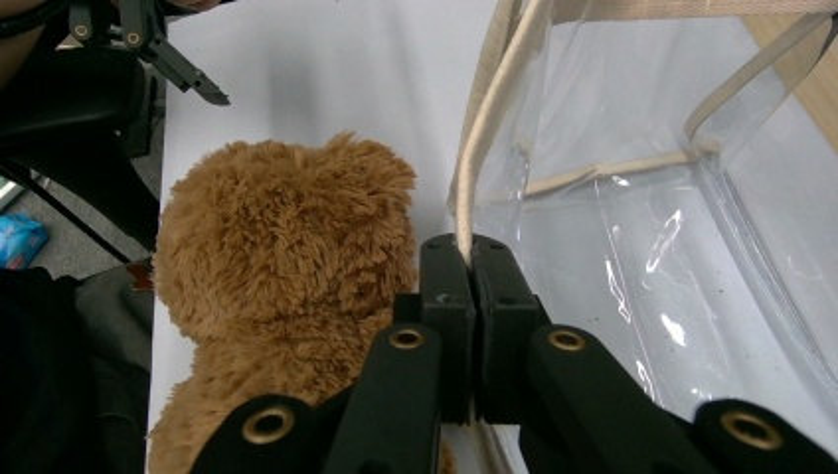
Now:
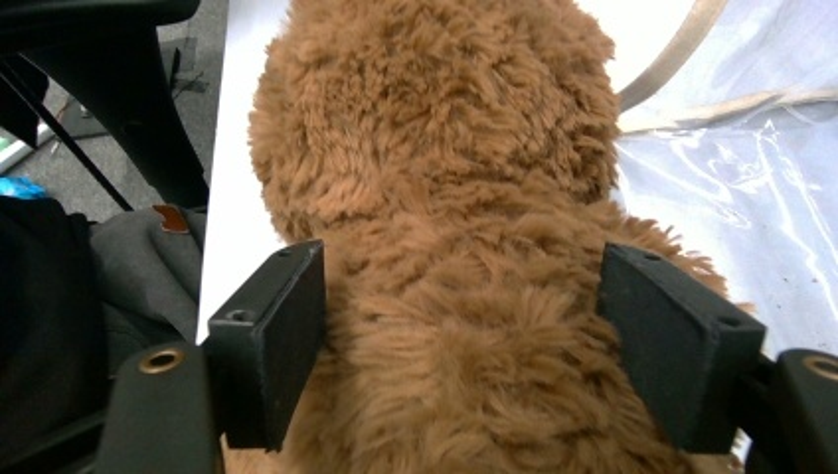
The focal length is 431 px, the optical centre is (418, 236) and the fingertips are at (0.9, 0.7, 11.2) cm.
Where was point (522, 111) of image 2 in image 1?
[309, 273]
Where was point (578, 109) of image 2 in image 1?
[359, 254]
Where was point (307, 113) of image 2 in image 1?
[181, 275]
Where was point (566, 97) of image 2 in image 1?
[346, 252]
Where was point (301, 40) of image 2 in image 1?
[174, 230]
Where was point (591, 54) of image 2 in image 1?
[374, 209]
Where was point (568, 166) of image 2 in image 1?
[350, 296]
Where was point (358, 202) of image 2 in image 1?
[217, 330]
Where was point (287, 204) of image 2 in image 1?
[181, 325]
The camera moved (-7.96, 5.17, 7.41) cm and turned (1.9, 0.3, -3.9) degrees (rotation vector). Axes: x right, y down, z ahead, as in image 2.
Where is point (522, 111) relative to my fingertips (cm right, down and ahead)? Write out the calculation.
In image 1: (309, 273)
Lens distortion: small
Corrected for the turn = (309, 273) rotated by (-1.9, -0.3, 3.9) degrees = (303, 280)
Shift in x = 303 − 522 = -219 px
Pixels from centre = 303 − 418 = -115 px
Depth = (focal length × move right − pixels from centre × move ahead) ÷ shift = (431 × (-7.96) − (-115) × 7.41) ÷ (-219) = (-3430.76 − (-852.15)) ÷ (-219) = -2578.61 ÷ (-219) = 11.8 cm
Right of the camera = (x − centre x) × depth ÷ focal length = (522 − 418) × 11.8 ÷ 431 = 2.8 cm
Down from the camera = (y − centre y) × depth ÷ focal length = (111 − 236) × 11.8 ÷ 431 = -3.4 cm
From the fingertips = (right, down, depth) − fingertips = (2.8, -3.4, 11.8) − (0.9, 0.7, 11.2) = (1.9, -4.1, 0.6) cm
Between the fingers? no
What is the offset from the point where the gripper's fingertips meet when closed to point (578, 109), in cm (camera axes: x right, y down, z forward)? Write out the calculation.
In image 1: (359, 254)
Lens distortion: small
Corrected for the turn = (359, 254) rotated by (-1.9, -0.3, 3.9) degrees = (355, 264)
Shift in x = 355 − 578 = -223 px
Pixels from centre = 355 − 418 = -63 px
Depth = (focal length × move right − pixels from centre × move ahead) ÷ shift = (431 × (-7.96) − (-63) × 7.41) ÷ (-223) = (-3430.76 − (-466.83)) ÷ (-223) = -2963.93 ÷ (-223) = 13.3 cm
Right of the camera = (x − centre x) × depth ÷ focal length = (578 − 418) × 13.3 ÷ 431 = 4.9 cm
Down from the camera = (y − centre y) × depth ÷ focal length = (109 − 236) × 13.3 ÷ 431 = -3.9 cm
From the fingertips = (right, down, depth) − fingertips = (4.9, -3.9, 13.3) − (0.9, 0.7, 11.2) = (4.0, -4.6, 2.1) cm
Between the fingers? no
